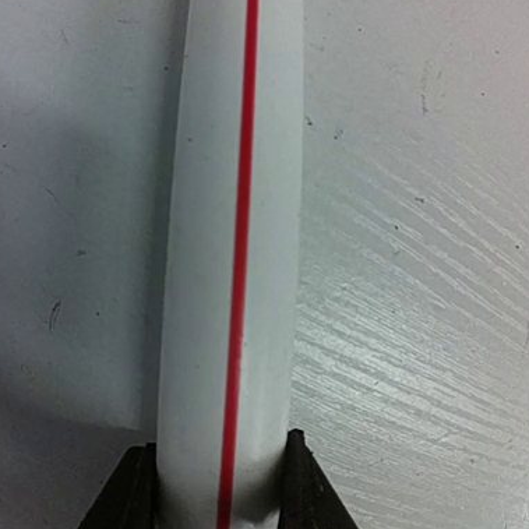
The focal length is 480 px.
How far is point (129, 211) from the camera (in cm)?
10.2
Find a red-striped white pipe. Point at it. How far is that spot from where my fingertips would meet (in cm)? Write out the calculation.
Where the fingertips would meet: at (222, 461), depth ≈ 9.4 cm
Red-striped white pipe: at (231, 278), depth ≈ 9.5 cm
Ahead = object depth − fingertip depth = 9.5 − 9.4 = 0.1 cm
Right of the fingertips ≈ 0.2 cm
Down from the fingertips ≈ -4.0 cm
Total distance = √(ahead² + right² + down²) = √(0.1² + 0.2² + (-4.0)²) = 4.0 cm
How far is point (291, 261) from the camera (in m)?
0.100
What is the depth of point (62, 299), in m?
0.099
